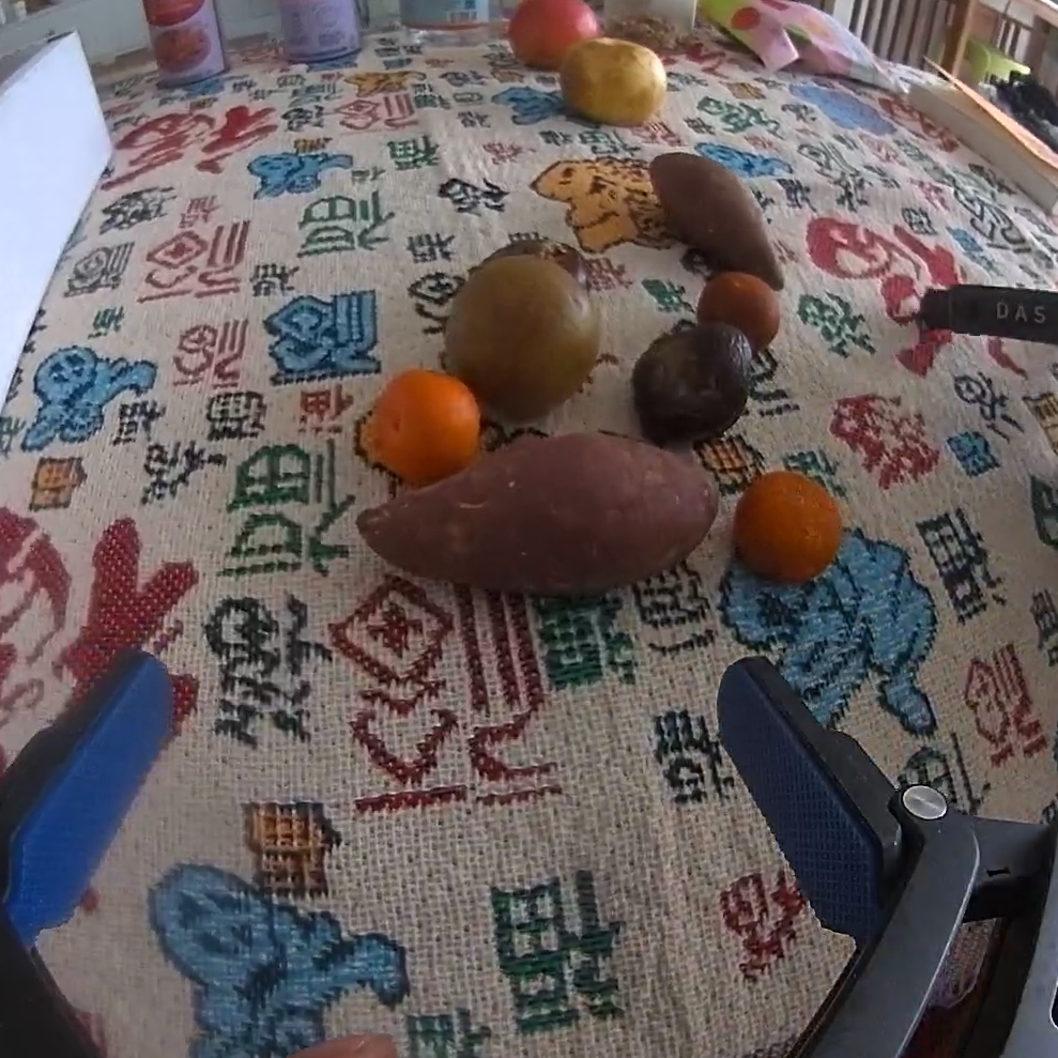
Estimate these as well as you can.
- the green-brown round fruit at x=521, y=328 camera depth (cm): 18.8
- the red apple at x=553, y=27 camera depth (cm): 39.1
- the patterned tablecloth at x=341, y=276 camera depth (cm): 27.0
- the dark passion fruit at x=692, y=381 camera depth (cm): 19.0
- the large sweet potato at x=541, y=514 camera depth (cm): 15.5
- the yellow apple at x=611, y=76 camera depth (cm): 32.9
